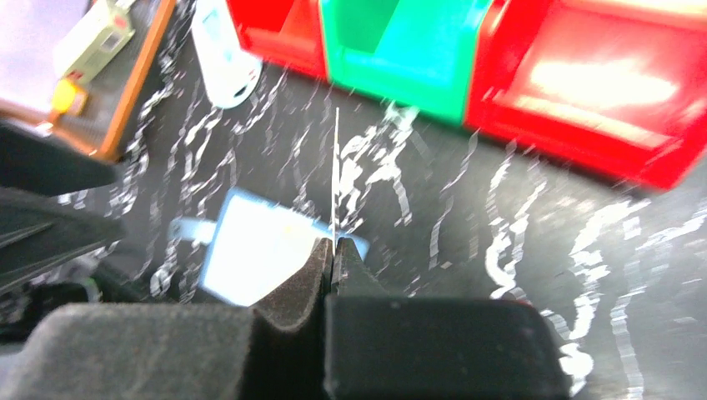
### For this image, determine the depth of the red bin seen at (600, 125).
Roughly 7.6 inches

### For this image, determine the depth of the surface at (686, 206).
Roughly 8.2 inches

### For this image, determine the depth of the green bin seen at (400, 50).
Roughly 12.1 inches

### For this image, determine the depth of the surface at (568, 269).
Roughly 9.1 inches

### For this image, determine the depth of the surface at (183, 138).
Roughly 16.8 inches

